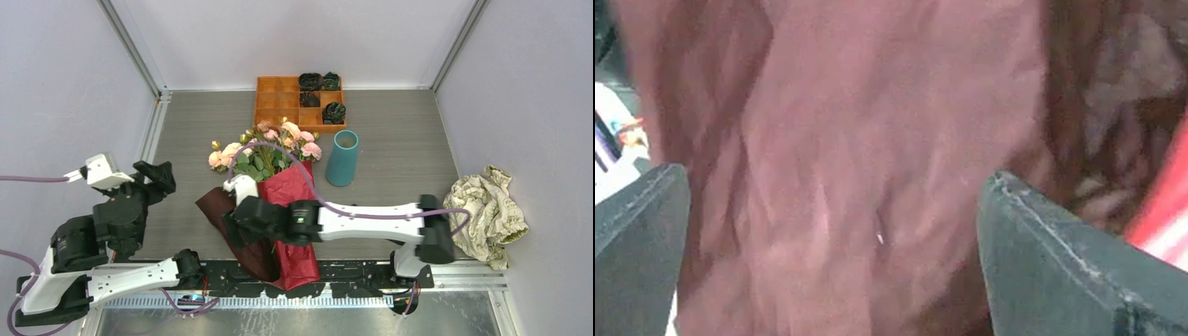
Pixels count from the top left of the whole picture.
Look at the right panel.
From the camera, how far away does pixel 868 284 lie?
31.0 centimetres

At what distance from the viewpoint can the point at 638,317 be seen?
0.11m

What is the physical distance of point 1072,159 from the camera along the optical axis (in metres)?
0.31

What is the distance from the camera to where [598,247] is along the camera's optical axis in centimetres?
9.7

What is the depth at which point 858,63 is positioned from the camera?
0.956ft

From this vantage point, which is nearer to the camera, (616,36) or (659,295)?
(659,295)

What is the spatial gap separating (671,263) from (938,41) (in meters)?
0.18

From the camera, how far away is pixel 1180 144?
1.000ft

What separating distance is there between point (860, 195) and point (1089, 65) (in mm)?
115

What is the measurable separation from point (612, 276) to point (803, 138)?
0.20 m

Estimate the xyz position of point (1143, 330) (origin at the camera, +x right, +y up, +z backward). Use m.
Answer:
(0.024, -0.016, -0.073)

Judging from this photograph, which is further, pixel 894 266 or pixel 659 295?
pixel 894 266

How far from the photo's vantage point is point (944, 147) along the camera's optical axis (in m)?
0.30

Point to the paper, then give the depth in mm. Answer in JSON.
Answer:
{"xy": [844, 25], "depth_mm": 288}

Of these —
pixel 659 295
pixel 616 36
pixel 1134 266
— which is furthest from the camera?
pixel 616 36

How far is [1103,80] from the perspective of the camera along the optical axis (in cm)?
31.7

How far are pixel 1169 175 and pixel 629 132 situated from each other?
0.27 m

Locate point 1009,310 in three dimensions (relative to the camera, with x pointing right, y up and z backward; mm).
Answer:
(20, -24, -126)
